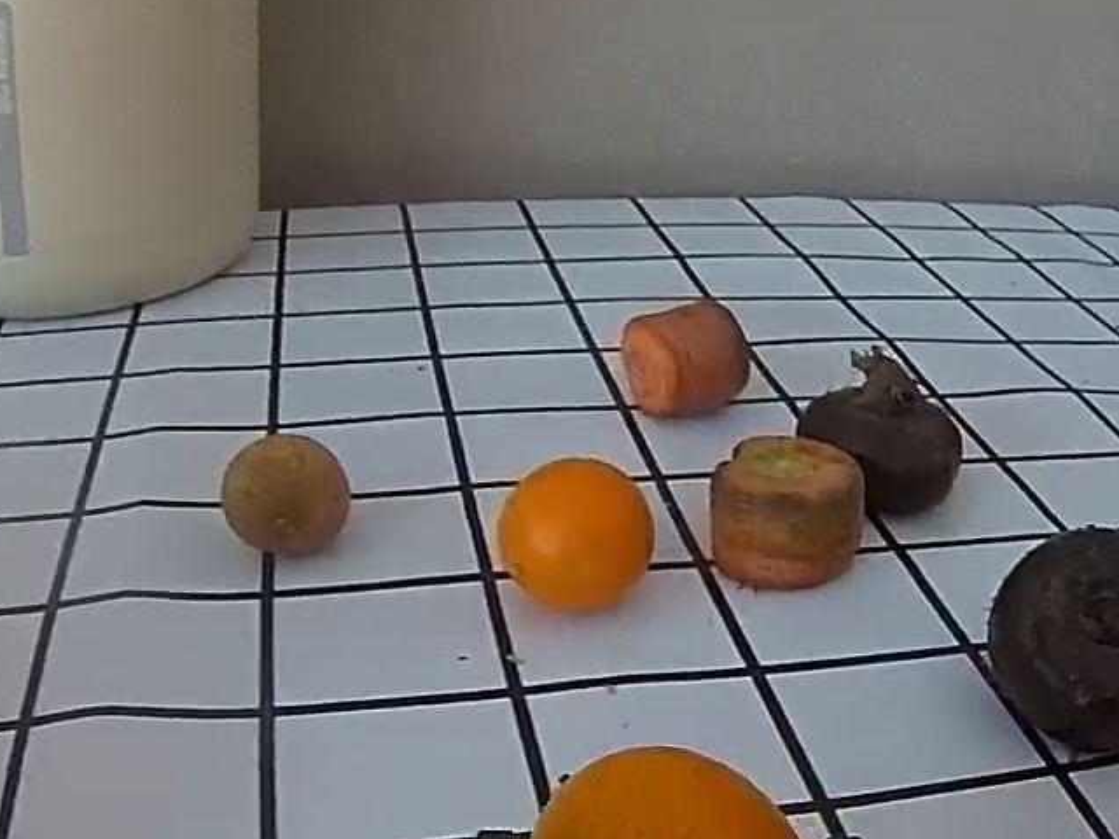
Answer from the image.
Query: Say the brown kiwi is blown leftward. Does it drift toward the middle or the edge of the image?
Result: the edge
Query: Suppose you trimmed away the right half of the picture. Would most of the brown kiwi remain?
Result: yes
